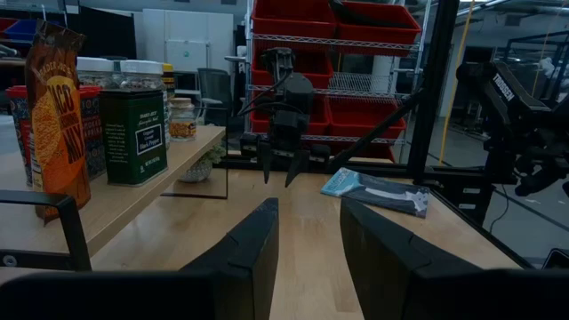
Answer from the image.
How far left/right must the TCP travel to sit in line with the jar near 182,121?
1) 0.158 meters right
2) 0.158 meters left

2

How far ahead along the tool axis is the jar near 182,121 from the TCP?
1) 1.303 meters
2) 0.628 meters
3) 0.146 meters
4) 0.302 meters

4

How big is the sideways gap from the hand to the packet near 60,177, and which way?
1) 0.161 meters left
2) 0.161 meters right

1

Estimate the distance between the camera and the packet near 60,177.
1) 0.329 meters
2) 0.189 meters

2

